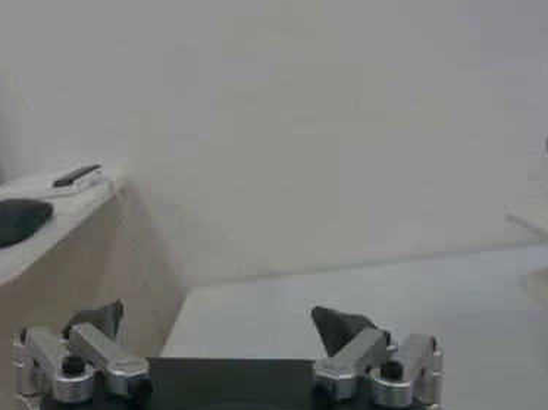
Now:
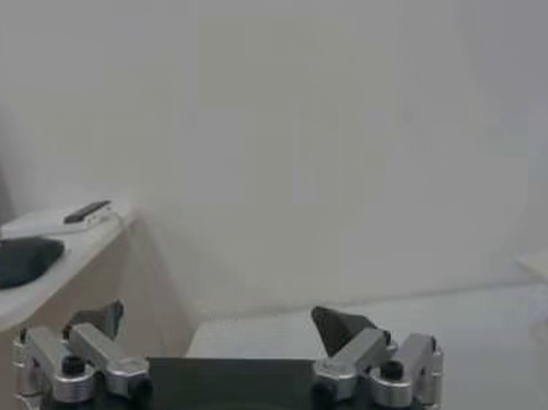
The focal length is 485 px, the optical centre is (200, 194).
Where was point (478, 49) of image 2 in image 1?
[473, 8]
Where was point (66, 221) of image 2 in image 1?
[56, 184]
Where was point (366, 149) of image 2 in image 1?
[358, 111]
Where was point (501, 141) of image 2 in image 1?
[493, 103]
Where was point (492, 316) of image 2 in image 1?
[480, 277]
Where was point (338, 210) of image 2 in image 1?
[329, 174]
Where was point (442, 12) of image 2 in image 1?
out of view
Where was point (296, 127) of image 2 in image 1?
[287, 89]
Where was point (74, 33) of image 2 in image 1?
out of view
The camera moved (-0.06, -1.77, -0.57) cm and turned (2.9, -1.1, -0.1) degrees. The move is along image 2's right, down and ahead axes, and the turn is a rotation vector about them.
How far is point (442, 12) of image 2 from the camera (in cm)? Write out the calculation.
Same point in image 1: out of view, so can't triangulate
Estimated depth ≈ 61.1 cm
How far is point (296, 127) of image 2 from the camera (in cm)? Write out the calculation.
Same point in image 1: (287, 89)
Lens distortion: small
Without the rotation = (287, 89) rotated by (-2.9, 1.1, 0.1) degrees = (296, 114)
Shift in y = 114 − 127 = -13 px
Pixels from centre = 114 − 194 = -80 px
Depth = (focal length × move down − pixels from centre × move ahead) / shift = (485 × (-1.77) − (-80) × (-0.57)) / (-13) = (-858.45 − 45.6) / (-13) = -904.05 / (-13) = 69.5 cm
